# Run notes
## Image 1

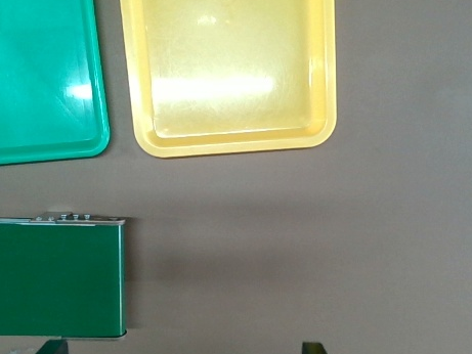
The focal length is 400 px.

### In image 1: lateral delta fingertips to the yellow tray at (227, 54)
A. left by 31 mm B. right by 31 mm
B. right by 31 mm

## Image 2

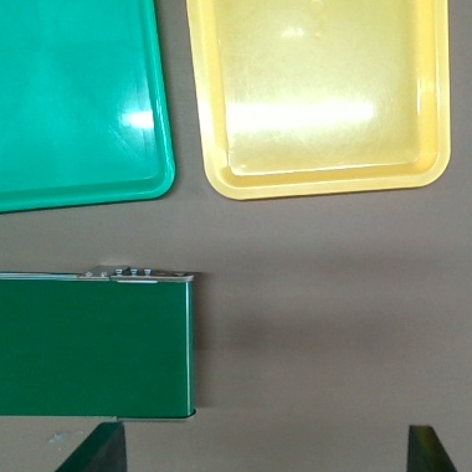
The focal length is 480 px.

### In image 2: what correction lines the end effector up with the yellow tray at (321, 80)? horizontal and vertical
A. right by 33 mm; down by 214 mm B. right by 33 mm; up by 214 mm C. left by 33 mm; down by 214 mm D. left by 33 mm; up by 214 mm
B. right by 33 mm; up by 214 mm

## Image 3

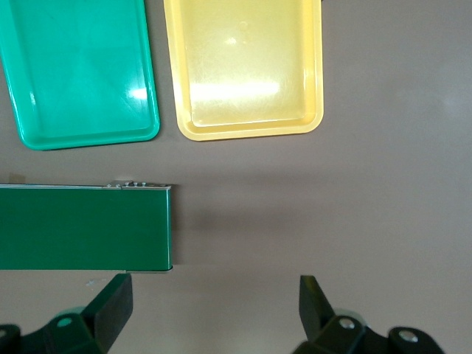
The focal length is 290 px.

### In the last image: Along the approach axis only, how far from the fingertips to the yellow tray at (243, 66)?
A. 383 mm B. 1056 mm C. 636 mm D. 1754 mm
A. 383 mm

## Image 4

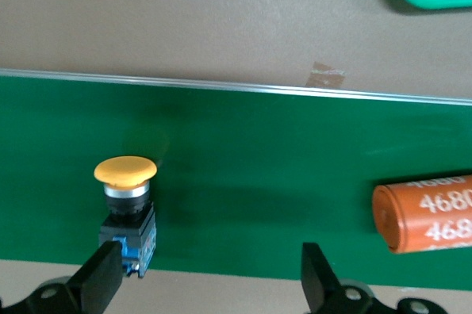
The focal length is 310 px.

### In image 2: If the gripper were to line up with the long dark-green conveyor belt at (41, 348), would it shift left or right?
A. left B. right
A. left

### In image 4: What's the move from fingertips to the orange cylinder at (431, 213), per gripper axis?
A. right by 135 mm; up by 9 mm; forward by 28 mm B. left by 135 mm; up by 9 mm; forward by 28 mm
A. right by 135 mm; up by 9 mm; forward by 28 mm

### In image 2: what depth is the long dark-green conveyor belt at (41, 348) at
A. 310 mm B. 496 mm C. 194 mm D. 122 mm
B. 496 mm

